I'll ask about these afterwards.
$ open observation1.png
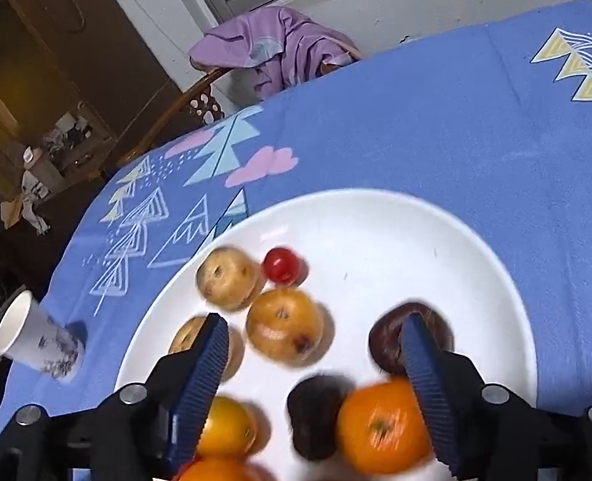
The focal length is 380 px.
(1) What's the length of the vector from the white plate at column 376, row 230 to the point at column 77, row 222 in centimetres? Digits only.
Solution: 123.5
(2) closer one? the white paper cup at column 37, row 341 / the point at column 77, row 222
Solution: white paper cup at column 37, row 341
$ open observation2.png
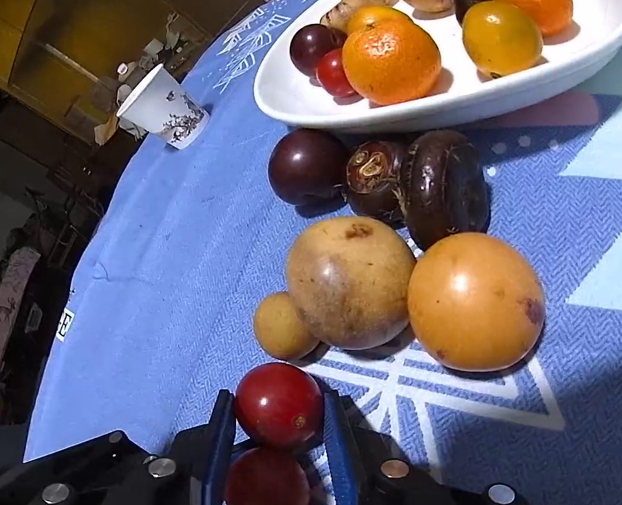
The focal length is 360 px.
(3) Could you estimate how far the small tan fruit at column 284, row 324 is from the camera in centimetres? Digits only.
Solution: 12.6
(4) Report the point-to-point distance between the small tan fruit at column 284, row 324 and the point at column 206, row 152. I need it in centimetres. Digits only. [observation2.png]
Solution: 23.8
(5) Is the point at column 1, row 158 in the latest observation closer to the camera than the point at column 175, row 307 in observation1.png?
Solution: nope
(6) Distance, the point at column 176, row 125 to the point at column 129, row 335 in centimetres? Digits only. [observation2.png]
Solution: 22.3
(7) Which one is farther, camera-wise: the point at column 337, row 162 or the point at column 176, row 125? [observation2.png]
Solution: point at column 176, row 125
